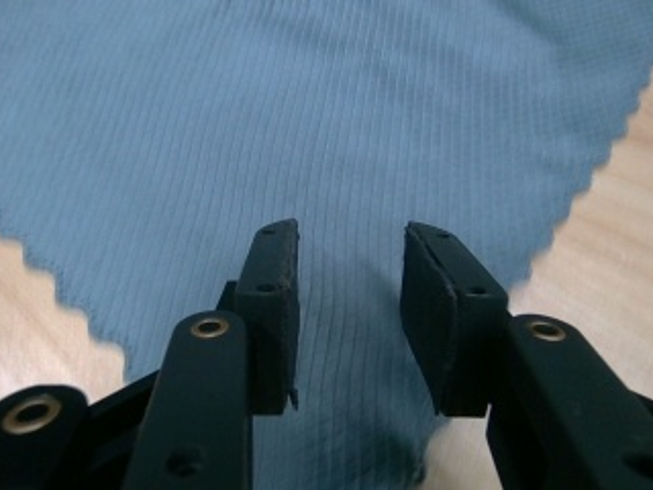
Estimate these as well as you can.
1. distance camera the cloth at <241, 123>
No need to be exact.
It's 13 centimeters away.
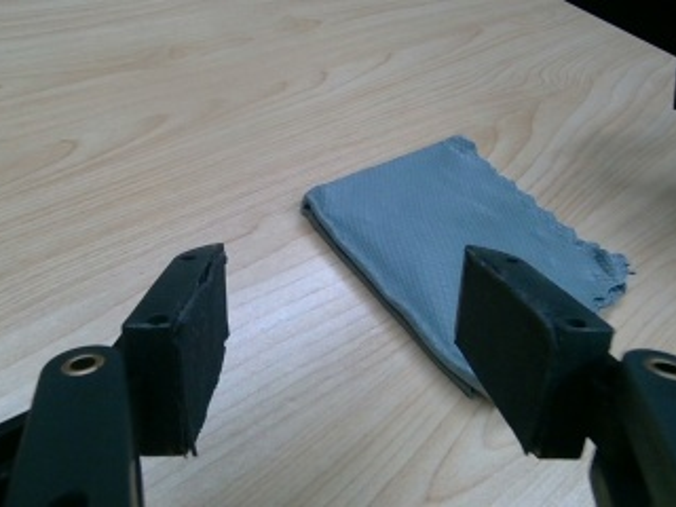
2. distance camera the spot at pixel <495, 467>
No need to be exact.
It's 17 centimeters away.
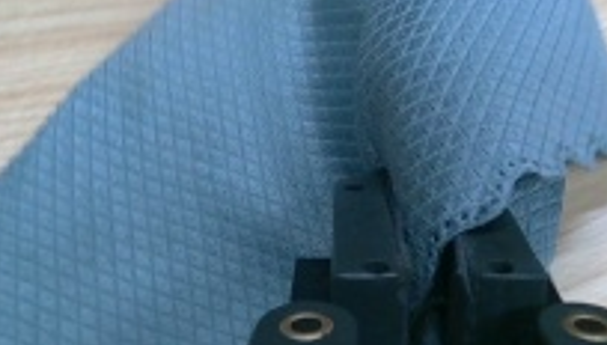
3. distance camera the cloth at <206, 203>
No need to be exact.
It's 11 centimeters away.
